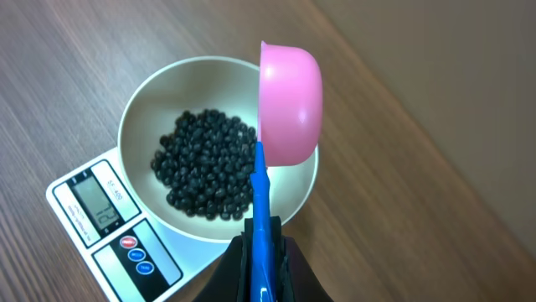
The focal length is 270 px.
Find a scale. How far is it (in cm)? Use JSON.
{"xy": [144, 260], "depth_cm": 25.3}
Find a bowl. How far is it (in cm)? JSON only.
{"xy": [202, 83], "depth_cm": 27.2}
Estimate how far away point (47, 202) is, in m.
0.26
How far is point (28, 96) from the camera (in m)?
0.29
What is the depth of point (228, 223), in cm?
26.0
